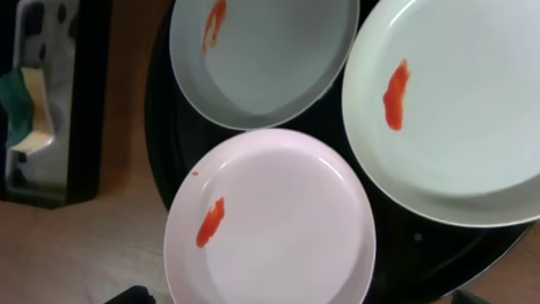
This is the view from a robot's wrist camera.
Is the spot at (22, 243) more than 1 m from where the picture was taken?
Answer:
No
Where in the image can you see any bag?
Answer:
I can't see the bag here.
Do you have the bluish plate in sight?
Answer:
Yes
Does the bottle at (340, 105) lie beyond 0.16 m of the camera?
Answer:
I can't tell, because I don't see any bottle.
